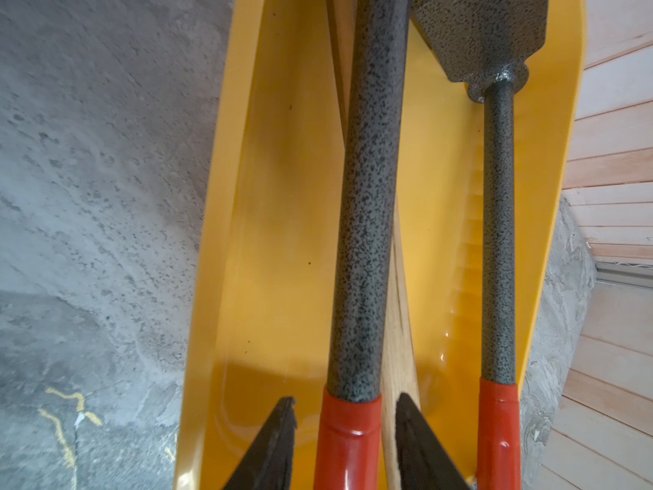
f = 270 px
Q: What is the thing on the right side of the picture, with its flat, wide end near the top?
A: A small metal shovel or spade
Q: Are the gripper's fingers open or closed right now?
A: Partly open
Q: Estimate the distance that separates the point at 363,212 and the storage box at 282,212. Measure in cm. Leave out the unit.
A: 7.8
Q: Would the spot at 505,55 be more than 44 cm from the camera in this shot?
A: No
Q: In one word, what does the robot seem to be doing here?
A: Grasping
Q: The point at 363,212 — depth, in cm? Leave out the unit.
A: 10.1
